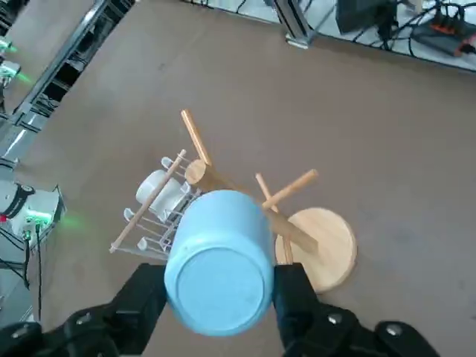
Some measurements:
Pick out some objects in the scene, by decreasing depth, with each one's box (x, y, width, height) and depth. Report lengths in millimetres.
white dish rack: [117, 157, 85, 103], 760 mm
white mug: [136, 170, 51, 52], 585 mm

